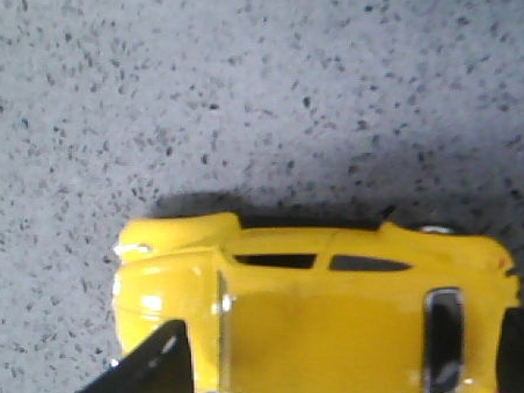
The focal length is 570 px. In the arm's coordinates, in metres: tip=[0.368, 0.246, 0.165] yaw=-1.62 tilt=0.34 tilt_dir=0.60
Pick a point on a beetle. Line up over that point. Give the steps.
Beetle: at (324, 325)
Going straight down, the gripper lands at: (363, 345)
Gap right in the picture ≈ -0.009 m
Gap up in the picture ≈ 0.005 m
Picture right, in the arm's axes = (cos(yaw), sin(yaw)) = (cos(-1.62), sin(-1.62)) = (-0.049, -0.999)
Picture up, in the arm's axes = (-sin(yaw), cos(yaw)) = (0.999, -0.049)
Move = gap right · picture right + gap up · picture up = -0.009 · (-0.049, -0.999) + 0.005 · (0.999, -0.049) = (0.005, 0.009) m
Goal = tip + move = (0.368, 0.246) + (0.005, 0.009) = (0.373, 0.255) m
Distance to move = √(0.005² + 0.009²) = 0.010 m
Lined up before moving (within 0.02 m)? 0.010 < 0.02, so yes
